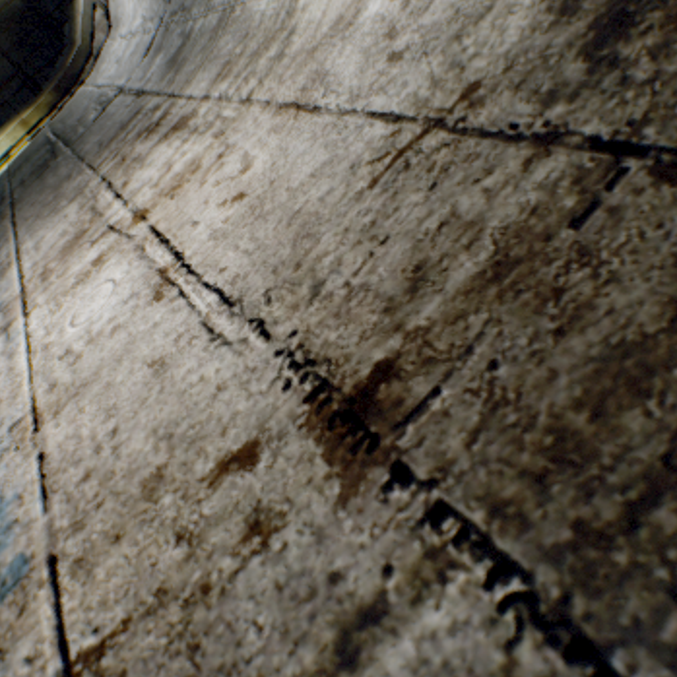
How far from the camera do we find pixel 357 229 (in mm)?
730

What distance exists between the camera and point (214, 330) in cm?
79

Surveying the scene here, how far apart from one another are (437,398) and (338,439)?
0.10 metres

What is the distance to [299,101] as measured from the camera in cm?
110

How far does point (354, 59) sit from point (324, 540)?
0.82 m

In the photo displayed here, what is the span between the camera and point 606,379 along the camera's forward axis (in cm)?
43

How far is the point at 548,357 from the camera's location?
46 centimetres

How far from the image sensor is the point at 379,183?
0.76 meters

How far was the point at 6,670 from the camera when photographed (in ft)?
2.00

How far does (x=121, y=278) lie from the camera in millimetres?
1123

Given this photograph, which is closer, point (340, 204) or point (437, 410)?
point (437, 410)

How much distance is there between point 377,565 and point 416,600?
0.04 m

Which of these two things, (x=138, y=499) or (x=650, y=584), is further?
(x=138, y=499)

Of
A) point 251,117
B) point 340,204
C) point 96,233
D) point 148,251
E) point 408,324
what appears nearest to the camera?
point 408,324

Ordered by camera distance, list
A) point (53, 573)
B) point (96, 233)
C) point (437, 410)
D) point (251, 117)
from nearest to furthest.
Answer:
point (437, 410) → point (53, 573) → point (251, 117) → point (96, 233)

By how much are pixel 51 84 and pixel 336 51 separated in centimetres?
579

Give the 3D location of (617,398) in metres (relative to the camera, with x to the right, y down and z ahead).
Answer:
(0.18, 0.04, 0.41)

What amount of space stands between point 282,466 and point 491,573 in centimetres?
22

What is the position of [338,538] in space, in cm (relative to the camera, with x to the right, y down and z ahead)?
(0, 15, 48)

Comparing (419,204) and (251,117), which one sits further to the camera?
(251,117)

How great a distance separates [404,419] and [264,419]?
0.17 meters

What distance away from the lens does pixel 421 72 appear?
838 millimetres

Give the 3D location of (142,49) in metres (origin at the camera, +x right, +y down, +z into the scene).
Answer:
(-0.88, -1.30, 2.65)
